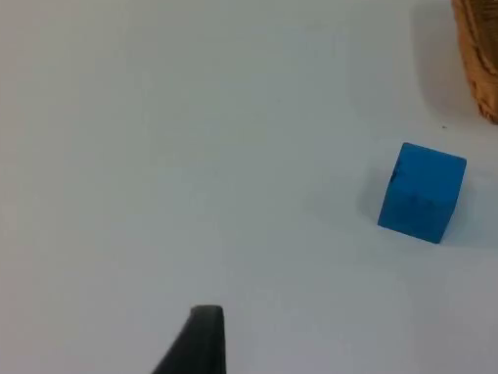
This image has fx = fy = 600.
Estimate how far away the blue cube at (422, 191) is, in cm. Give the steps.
True span ≈ 6.6 cm
Endpoints: (409, 234), (436, 151)
Span in the image = √((436 - 409)² + (234 - 151)²) = 87 px
Depth = focal length · true span / span in the image = 600 · 6.6 / 87 = 45.5 cm
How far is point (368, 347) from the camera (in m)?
0.406
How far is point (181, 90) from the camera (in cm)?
57.8
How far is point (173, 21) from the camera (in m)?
0.653
